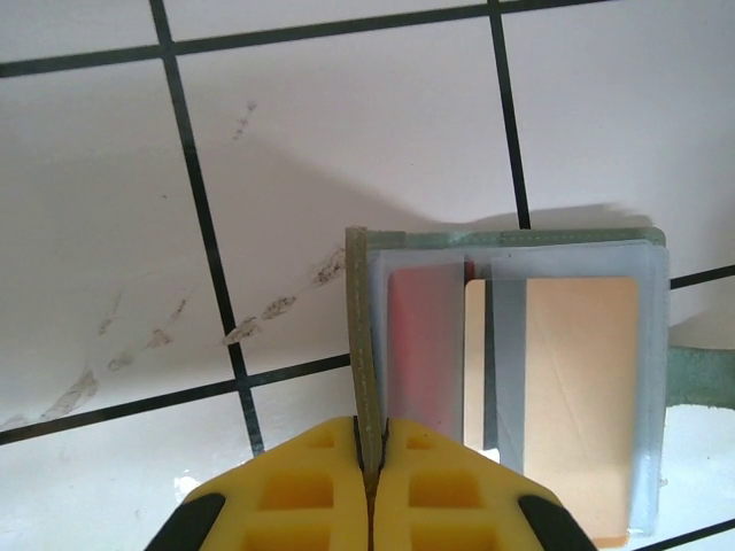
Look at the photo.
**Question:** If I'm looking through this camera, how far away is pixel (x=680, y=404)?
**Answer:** 0.17 meters

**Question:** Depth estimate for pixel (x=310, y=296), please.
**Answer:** 0.14 meters

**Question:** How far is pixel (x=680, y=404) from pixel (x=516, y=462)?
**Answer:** 0.08 meters

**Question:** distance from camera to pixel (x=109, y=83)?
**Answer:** 0.13 meters

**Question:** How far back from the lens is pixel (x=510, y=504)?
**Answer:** 0.06 meters

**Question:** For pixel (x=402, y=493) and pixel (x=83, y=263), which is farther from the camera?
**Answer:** pixel (x=83, y=263)

